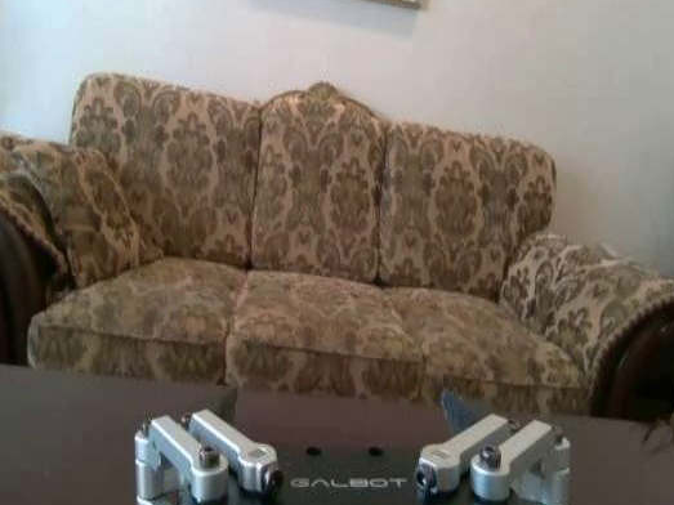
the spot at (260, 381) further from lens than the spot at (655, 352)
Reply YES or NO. NO
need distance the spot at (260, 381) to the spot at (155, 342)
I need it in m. 0.30 m
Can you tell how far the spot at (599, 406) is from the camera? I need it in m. 1.30 m
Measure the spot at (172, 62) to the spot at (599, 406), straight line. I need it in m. 1.93 m
